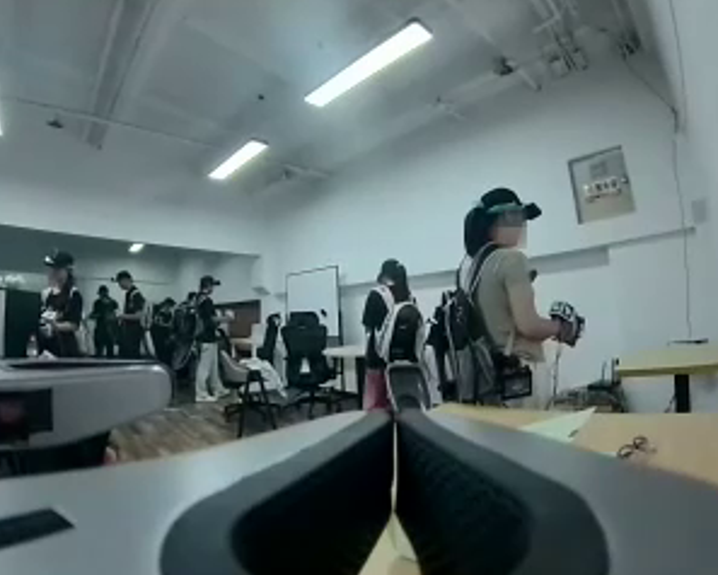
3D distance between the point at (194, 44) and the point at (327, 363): 3.59 m.
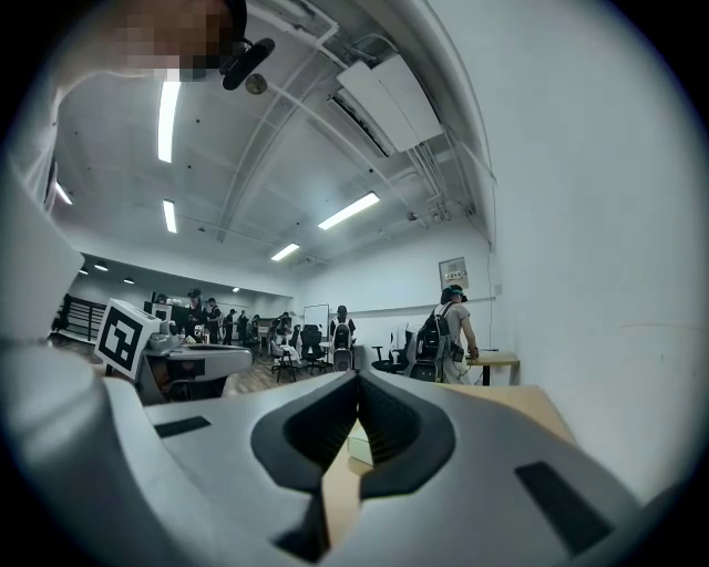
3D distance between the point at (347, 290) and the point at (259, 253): 3.29 m.
